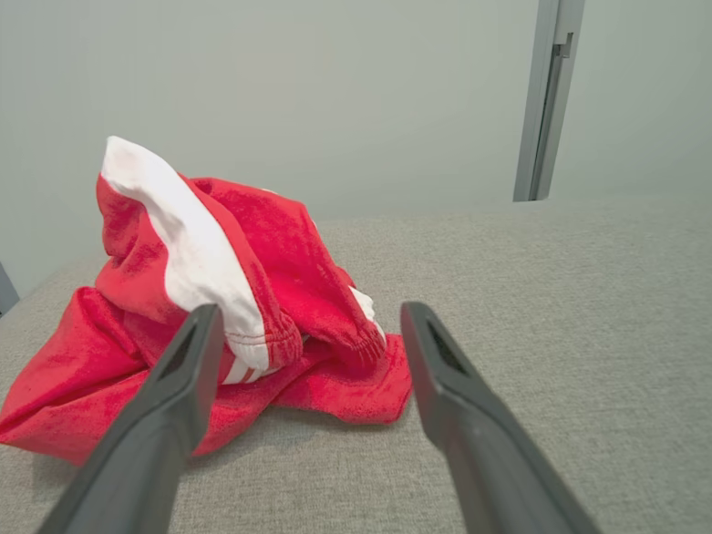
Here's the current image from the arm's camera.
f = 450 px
Between pixel (124, 311) and pixel (34, 241), the object deeper in the scene is pixel (34, 241).
In terms of distance to the camera, between pixel (35, 404) and pixel (509, 344) the larger belongs to pixel (509, 344).
Looking at pixel (533, 407) and pixel (232, 493), the one further back is pixel (533, 407).
Judging by eye, pixel (180, 58) is 65cm from the camera.
Pixel (35, 404) lies at a distance from pixel (34, 241) of about 72cm.
